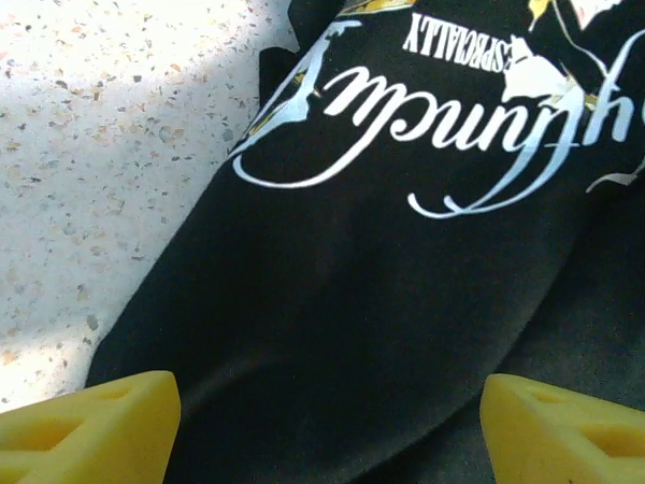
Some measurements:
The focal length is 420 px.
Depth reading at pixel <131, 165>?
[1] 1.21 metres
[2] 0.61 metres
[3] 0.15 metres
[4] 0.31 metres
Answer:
[3]
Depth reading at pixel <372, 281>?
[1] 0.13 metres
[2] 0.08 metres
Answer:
[1]
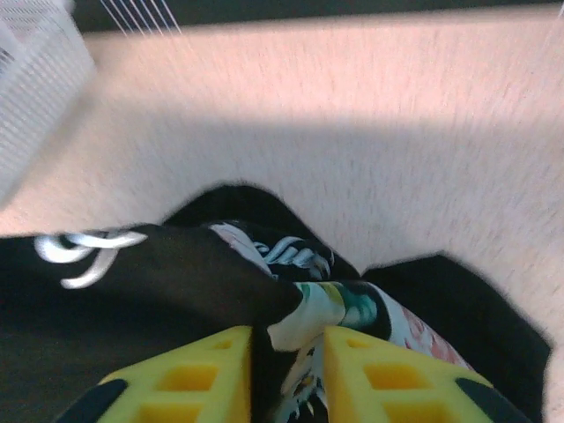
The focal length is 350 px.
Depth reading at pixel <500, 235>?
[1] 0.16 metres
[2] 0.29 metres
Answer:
[2]
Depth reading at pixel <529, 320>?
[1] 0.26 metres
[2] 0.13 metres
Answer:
[1]
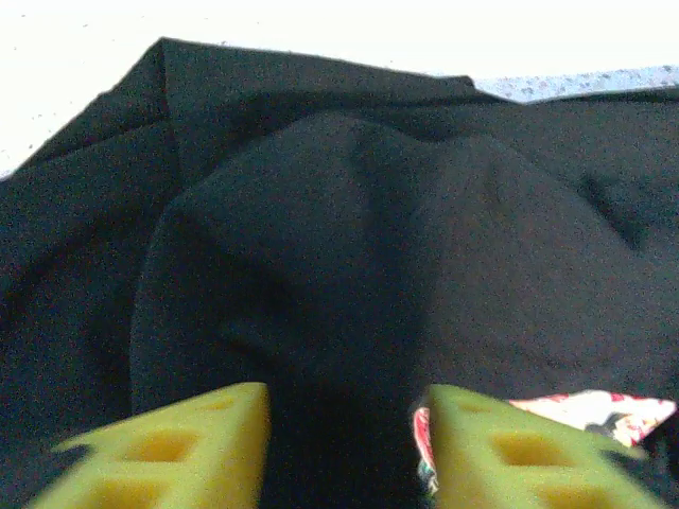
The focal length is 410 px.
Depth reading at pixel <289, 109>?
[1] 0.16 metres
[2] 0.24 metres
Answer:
[1]
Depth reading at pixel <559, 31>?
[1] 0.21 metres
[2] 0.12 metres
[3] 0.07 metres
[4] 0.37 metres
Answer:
[1]
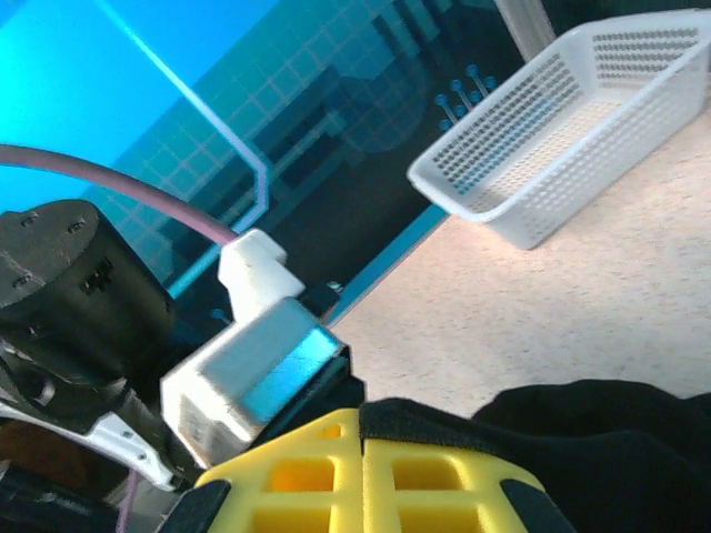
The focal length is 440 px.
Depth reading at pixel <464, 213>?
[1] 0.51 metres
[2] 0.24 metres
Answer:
[1]
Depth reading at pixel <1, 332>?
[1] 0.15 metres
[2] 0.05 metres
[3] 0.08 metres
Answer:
[1]
